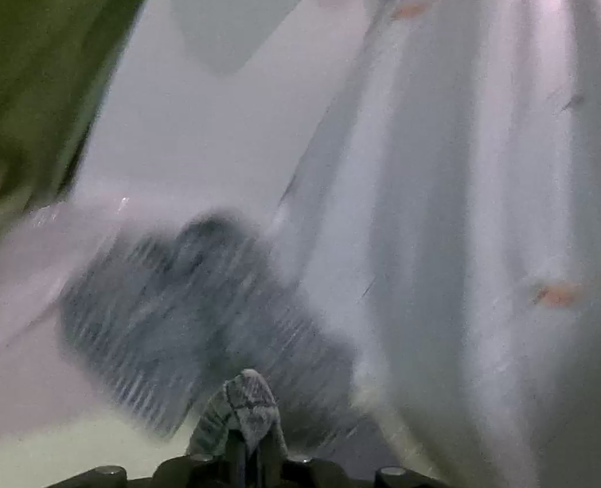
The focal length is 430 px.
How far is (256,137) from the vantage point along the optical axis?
667 mm

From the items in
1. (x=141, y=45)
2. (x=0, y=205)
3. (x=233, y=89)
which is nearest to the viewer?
(x=0, y=205)

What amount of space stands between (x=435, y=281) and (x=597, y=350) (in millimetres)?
253

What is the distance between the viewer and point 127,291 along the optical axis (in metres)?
0.397

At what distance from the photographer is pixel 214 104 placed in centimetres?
58.6

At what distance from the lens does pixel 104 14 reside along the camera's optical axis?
1.382 feet

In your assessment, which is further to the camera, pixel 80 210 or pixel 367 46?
pixel 367 46

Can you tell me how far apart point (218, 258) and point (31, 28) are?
0.347 metres

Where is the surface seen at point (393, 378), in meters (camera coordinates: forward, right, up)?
(0.618, 0.145, -0.201)

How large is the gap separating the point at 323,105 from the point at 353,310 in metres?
0.360

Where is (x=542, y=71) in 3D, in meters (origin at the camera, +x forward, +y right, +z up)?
(0.490, 0.336, 0.256)

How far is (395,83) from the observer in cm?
64.9

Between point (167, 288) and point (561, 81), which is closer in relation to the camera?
point (167, 288)

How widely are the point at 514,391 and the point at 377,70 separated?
539mm

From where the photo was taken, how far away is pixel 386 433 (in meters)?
0.553

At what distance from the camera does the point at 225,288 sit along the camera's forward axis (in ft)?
1.383

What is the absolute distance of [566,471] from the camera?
43.8 cm

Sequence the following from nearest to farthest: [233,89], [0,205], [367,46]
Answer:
[0,205] < [233,89] < [367,46]

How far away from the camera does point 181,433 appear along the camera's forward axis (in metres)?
0.369

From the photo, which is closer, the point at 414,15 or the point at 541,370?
the point at 541,370

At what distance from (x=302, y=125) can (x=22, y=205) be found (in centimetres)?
46.8

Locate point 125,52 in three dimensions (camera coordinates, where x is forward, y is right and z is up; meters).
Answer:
(0.452, -0.202, 0.245)

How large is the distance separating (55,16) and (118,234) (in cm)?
29.1
